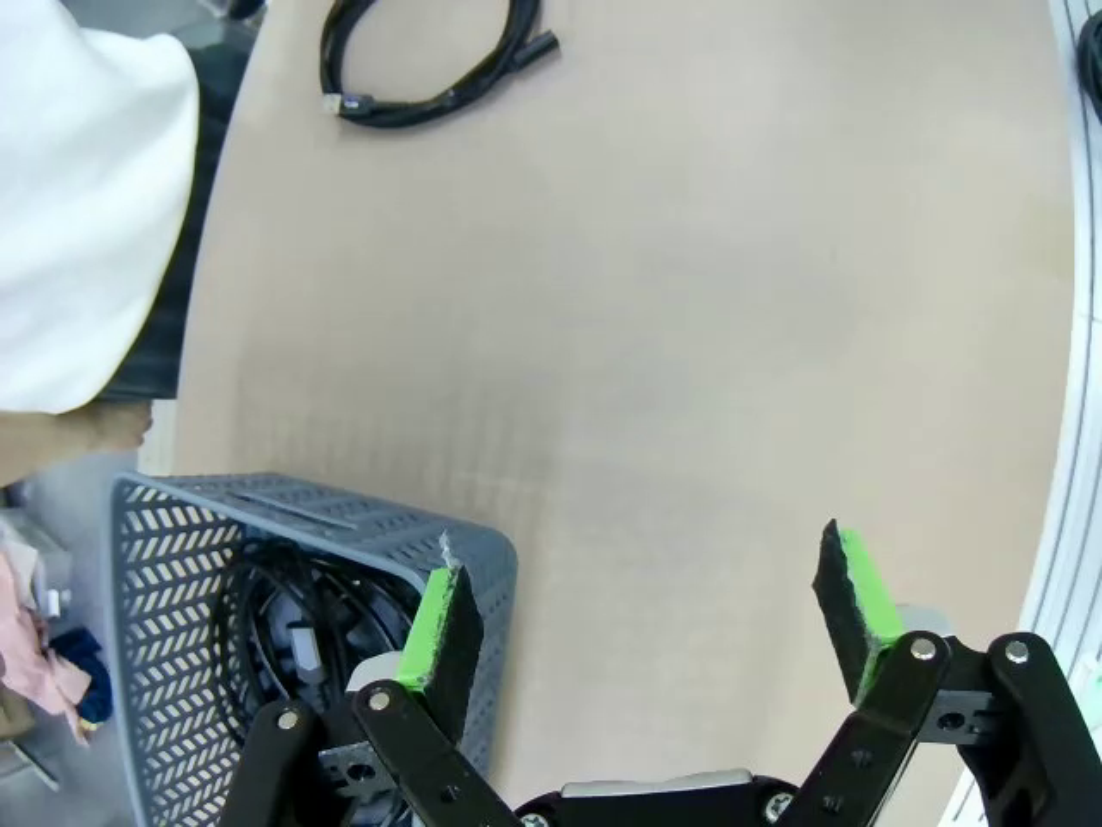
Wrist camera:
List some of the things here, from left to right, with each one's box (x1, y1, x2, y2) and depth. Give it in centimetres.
dark blue cloth: [50, 627, 114, 724]; 171.1 cm
gray plastic basket: [108, 474, 517, 827]; 33.8 cm
black coiled cable: [208, 539, 418, 746]; 35.7 cm
black coiled cable: [320, 0, 560, 129]; 33.8 cm

